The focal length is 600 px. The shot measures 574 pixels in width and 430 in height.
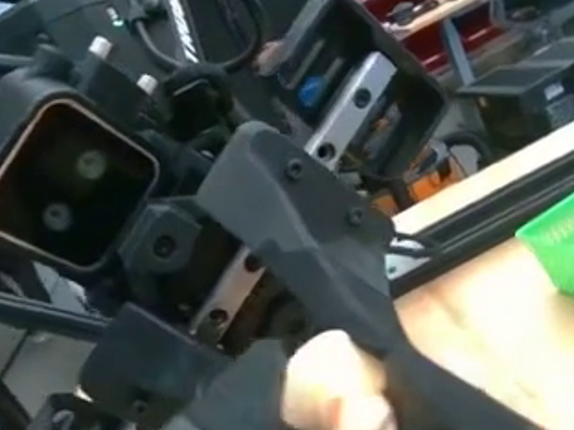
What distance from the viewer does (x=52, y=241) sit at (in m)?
0.174

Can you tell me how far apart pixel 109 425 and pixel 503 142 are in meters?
2.310

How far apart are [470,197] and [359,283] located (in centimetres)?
60.3

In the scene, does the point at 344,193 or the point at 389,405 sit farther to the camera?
the point at 344,193

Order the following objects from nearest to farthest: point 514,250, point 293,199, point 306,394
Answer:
point 306,394, point 293,199, point 514,250

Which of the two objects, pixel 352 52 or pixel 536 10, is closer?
pixel 352 52

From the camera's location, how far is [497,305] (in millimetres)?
498

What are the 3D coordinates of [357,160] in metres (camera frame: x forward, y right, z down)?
(0.201, 0.023, -0.018)

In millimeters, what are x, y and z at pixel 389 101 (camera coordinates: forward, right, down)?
(200, 33, -37)

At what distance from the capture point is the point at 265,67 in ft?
0.597

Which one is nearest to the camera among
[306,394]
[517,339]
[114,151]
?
[306,394]

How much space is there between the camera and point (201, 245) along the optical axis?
18.1 cm

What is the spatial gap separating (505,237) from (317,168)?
468 millimetres

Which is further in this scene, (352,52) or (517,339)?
(517,339)

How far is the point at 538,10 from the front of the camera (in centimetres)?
339.6

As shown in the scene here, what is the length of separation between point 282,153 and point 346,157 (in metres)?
0.037

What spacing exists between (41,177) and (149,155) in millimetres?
32

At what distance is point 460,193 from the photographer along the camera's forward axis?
72.4 centimetres

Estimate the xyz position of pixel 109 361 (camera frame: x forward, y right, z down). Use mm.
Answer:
(159, -48, 40)

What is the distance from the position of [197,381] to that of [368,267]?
5.3 cm

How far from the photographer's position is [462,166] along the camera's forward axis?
2329mm

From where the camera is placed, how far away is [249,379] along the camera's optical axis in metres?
0.085

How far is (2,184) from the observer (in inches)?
6.41
